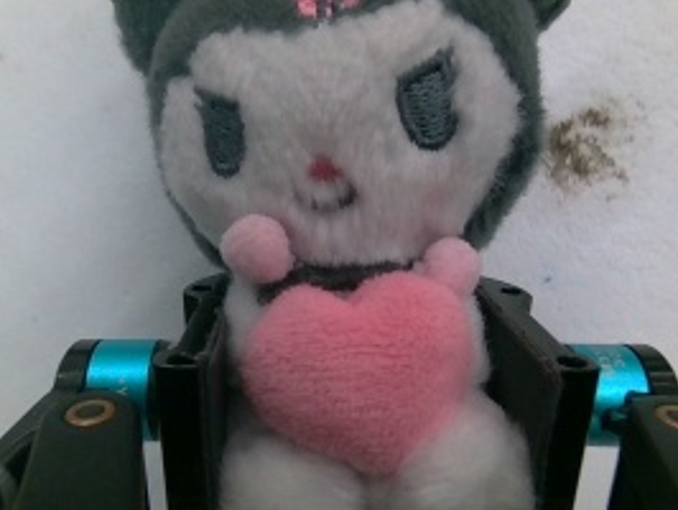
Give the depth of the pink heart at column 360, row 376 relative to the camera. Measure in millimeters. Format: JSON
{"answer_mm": 64}
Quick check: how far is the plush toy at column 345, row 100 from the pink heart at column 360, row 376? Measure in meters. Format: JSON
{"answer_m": 0.031}
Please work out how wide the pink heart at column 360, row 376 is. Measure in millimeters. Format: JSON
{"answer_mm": 26}
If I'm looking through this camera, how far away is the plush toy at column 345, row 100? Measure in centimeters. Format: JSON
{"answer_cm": 5.9}
